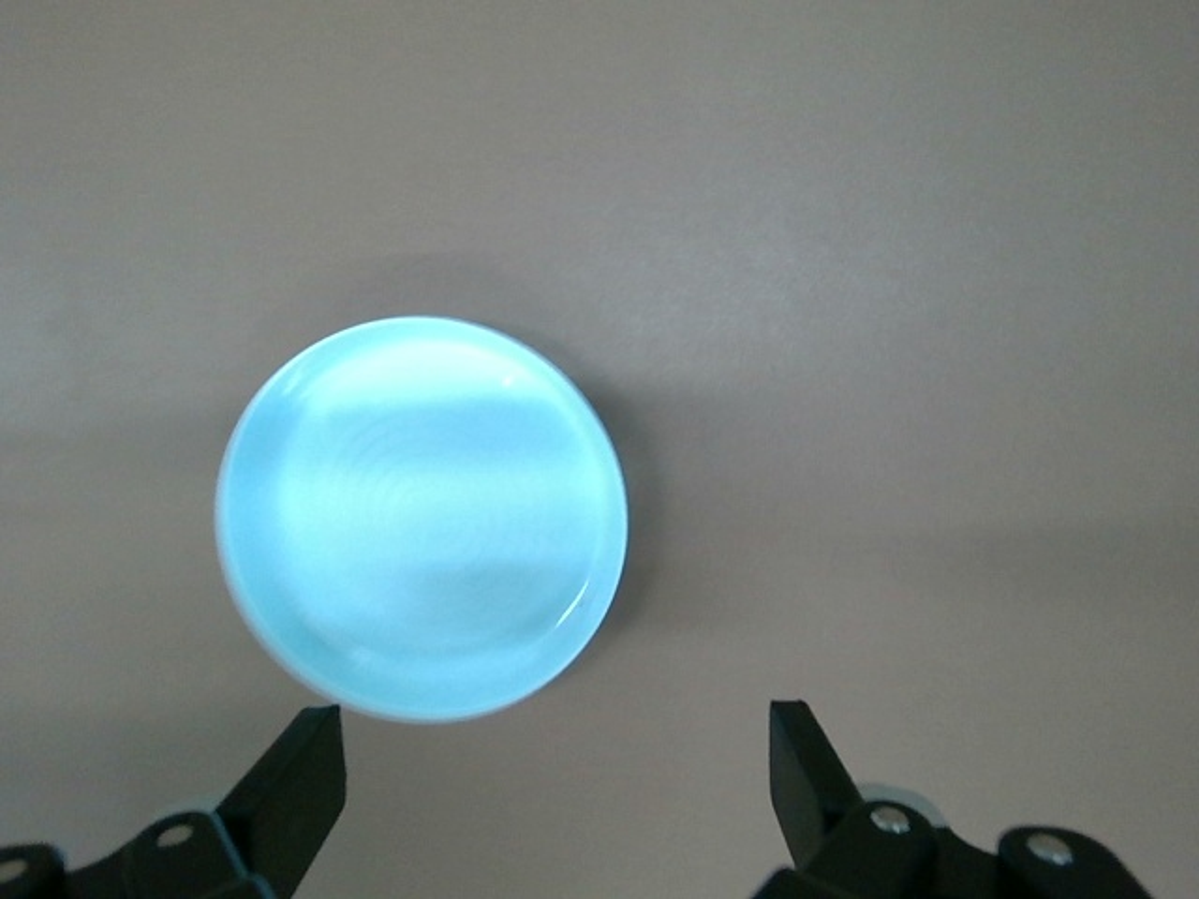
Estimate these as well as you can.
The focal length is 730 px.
(1) Planning a pinch grasp: is the pale blue plate seen at (422, 514) narrower than the 110 millimetres finger gap?
Solution: no
(2) Tell me the distance from the viewpoint to the pale blue plate seen at (422, 514).
Solution: 344 millimetres
